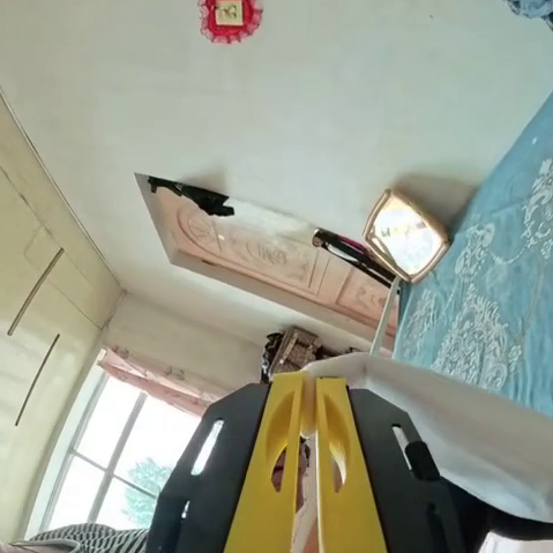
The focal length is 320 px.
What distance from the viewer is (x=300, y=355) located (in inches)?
145.90

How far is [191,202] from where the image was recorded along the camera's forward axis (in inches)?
118.59

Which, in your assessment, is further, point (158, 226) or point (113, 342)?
point (113, 342)

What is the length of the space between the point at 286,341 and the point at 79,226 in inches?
120.31

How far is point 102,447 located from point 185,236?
3.617 m

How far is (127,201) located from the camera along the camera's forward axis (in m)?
3.171

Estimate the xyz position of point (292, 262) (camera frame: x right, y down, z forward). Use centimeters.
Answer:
(15.3, -13.8, 318.7)

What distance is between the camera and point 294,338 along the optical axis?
3.817 metres

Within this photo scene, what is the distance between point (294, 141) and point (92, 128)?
1691 mm

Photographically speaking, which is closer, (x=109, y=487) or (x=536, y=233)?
(x=536, y=233)

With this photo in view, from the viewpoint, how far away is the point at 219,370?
15.148 ft

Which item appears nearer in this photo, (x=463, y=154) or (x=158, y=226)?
(x=463, y=154)

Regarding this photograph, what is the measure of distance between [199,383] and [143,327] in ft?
4.377

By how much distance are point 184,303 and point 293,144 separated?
336.5cm

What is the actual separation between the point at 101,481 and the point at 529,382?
5.599m

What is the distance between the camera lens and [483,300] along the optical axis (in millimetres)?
1066

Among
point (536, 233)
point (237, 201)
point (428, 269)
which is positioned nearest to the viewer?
point (536, 233)

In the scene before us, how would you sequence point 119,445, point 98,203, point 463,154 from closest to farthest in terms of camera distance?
point 463,154 → point 98,203 → point 119,445

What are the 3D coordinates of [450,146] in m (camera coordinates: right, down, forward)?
(0.840, -0.718, 1.497)

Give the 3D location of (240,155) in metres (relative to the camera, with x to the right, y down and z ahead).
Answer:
(-0.244, -0.830, 2.208)

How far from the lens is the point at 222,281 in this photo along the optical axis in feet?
12.453

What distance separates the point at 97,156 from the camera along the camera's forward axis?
106.58 inches

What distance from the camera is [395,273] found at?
2341 mm
